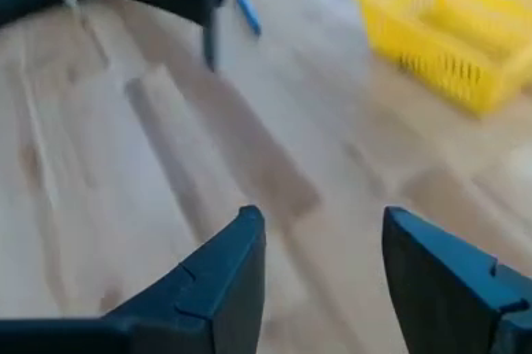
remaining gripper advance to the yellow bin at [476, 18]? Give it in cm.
31.6 centimeters
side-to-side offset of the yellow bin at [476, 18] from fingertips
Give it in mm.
156 millimeters to the right
